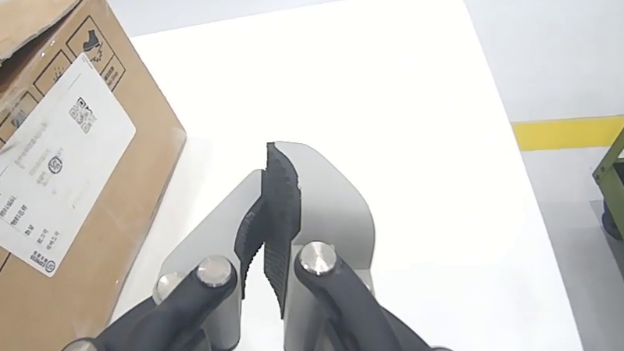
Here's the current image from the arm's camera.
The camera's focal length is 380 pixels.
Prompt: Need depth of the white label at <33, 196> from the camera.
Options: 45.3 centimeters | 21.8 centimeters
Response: 21.8 centimeters

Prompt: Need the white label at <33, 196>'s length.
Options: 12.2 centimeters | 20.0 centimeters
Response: 12.2 centimeters

